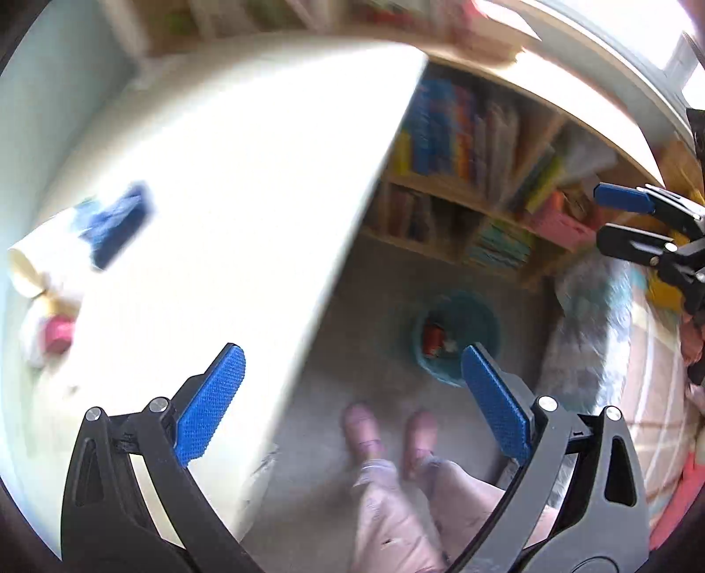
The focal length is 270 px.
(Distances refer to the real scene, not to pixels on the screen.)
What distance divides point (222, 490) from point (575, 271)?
980mm

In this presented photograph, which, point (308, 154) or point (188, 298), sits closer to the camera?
point (188, 298)

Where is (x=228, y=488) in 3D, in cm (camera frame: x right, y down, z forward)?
(-9.0, 15.3, 13.6)

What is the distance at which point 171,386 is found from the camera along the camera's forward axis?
158 millimetres

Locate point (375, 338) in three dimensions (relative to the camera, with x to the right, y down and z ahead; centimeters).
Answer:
(7.5, 21.0, 90.7)

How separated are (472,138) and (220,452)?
65.7 centimetres

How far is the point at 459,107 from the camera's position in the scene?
44.6cm

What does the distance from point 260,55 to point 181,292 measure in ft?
1.134

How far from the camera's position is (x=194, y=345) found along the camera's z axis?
16.7 centimetres

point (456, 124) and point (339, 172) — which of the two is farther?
point (456, 124)

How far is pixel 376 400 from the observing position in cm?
84.6

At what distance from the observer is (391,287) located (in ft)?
3.137

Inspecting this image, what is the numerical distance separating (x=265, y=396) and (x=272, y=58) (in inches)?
15.62

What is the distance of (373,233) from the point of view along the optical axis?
3.312 feet

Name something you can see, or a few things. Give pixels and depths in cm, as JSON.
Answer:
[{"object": "white bench", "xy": [247, 176], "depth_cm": 20.7}, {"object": "red can", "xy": [434, 340], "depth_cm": 82.9}]

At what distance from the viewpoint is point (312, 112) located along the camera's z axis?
228 mm

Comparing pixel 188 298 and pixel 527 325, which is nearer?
pixel 188 298

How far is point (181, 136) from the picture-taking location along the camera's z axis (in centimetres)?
23.2
